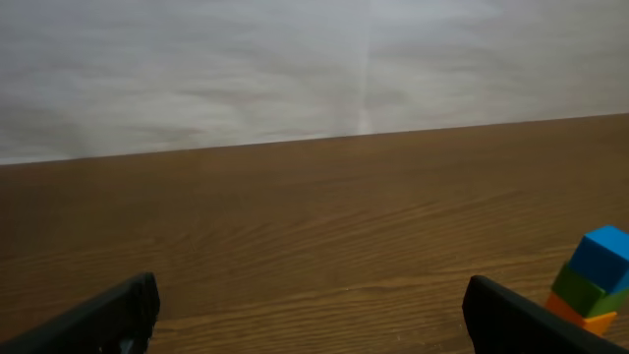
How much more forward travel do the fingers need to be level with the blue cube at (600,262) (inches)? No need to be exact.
4 in
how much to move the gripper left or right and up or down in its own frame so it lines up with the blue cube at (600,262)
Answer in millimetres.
right by 186 mm, down by 68 mm
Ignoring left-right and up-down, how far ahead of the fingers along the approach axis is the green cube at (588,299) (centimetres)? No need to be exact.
10 cm
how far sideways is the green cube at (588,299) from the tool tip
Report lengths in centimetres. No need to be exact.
right by 19 cm
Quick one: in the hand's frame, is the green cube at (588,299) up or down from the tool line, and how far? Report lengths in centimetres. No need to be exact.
down by 10 cm
